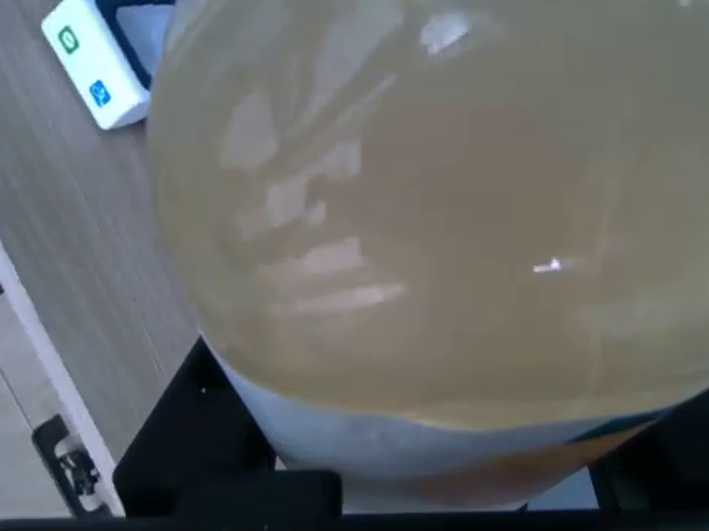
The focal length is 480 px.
### What's the distance from my viewpoint to pixel (83, 341), in mm? A rough figure will do. Just the number.
369

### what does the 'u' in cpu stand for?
unit

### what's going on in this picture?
a big, shiny yellowish-tan object with a white lower part fills most of the view close to the camera, with black gripper parts at the bottom and a wood-look surface behind.

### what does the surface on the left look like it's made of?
wood, or something wood-look

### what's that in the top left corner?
a white object with green and blue square markings

